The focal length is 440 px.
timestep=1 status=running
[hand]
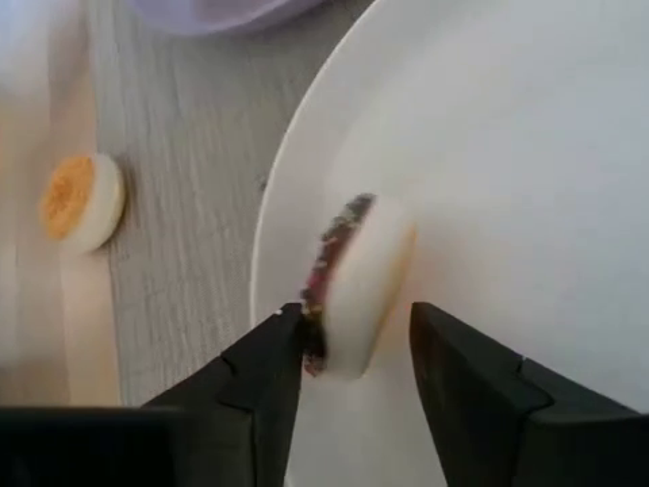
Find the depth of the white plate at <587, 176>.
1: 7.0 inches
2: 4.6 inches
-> 2
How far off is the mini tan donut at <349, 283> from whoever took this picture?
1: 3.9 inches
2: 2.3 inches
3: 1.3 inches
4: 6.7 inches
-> 1
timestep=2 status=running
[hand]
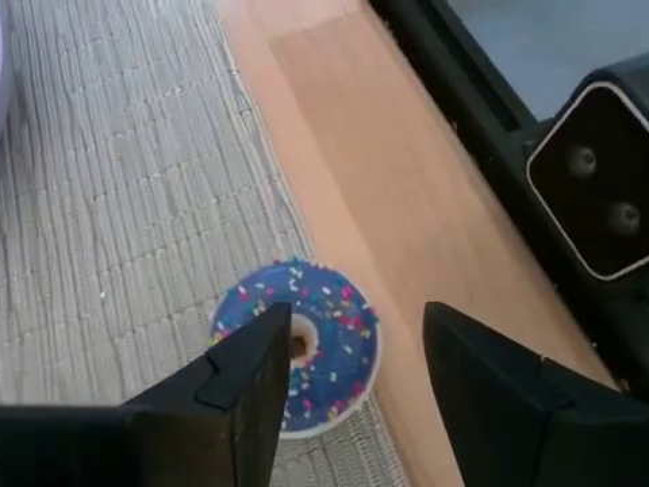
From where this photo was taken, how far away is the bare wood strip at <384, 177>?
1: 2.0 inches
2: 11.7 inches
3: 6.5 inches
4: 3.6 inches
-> 3
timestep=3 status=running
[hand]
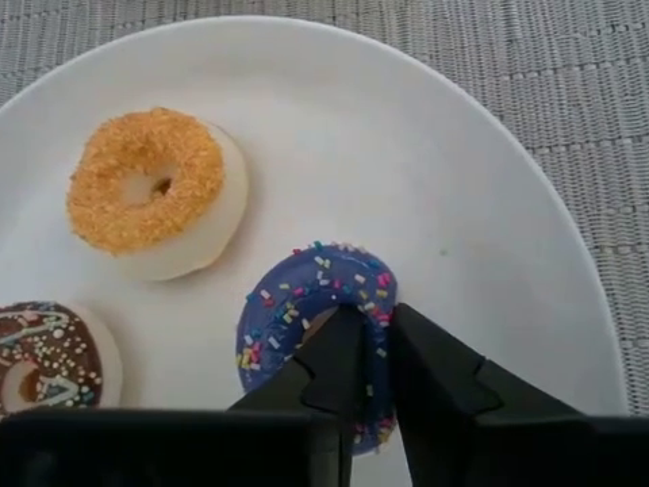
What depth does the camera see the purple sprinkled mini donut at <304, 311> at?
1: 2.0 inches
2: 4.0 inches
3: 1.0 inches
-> 2
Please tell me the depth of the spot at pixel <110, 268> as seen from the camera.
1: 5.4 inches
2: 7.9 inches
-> 1
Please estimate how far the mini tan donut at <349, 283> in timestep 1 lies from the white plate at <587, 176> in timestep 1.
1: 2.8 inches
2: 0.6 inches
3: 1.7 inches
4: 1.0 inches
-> 1
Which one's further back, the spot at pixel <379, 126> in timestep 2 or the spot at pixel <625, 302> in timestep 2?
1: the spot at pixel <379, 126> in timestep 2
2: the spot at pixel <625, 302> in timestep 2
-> 1
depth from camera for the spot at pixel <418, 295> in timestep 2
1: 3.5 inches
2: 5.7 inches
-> 2
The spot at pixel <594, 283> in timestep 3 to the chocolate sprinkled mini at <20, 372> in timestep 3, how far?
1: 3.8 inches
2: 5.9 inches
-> 2
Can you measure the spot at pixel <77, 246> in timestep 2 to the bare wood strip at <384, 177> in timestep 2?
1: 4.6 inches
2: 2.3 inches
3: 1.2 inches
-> 1
